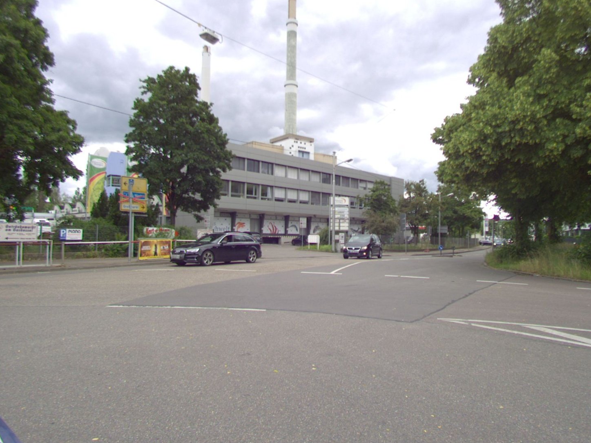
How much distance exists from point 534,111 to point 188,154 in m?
18.6

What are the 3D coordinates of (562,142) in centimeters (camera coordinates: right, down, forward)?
(955, -274, 1424)

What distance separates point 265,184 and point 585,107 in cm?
4307

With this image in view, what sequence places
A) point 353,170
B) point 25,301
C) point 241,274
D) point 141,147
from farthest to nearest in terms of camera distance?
point 353,170 > point 141,147 > point 241,274 > point 25,301

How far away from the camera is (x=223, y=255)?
58.7 feet

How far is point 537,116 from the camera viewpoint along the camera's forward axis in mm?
14502

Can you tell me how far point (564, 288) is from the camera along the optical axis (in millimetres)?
11782

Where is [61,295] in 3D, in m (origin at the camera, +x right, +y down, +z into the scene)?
(-4.95, 1.52, 8.81)

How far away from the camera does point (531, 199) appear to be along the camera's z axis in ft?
80.6

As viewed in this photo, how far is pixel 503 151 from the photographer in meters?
15.8

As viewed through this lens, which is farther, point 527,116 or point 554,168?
point 554,168

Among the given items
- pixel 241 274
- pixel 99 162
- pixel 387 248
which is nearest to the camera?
pixel 241 274

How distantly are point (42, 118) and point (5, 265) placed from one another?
6631mm

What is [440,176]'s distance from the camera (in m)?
25.9

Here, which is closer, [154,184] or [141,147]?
[154,184]

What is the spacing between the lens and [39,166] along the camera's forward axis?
796 inches

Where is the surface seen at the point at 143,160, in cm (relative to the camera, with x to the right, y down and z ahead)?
(-904, -354, 2449)

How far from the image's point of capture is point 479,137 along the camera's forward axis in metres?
15.8

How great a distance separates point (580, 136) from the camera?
48.4 ft

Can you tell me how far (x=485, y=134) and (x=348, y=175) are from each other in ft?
173

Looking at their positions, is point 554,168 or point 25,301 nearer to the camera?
point 25,301

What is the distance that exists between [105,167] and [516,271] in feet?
106

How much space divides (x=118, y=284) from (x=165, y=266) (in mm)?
7217
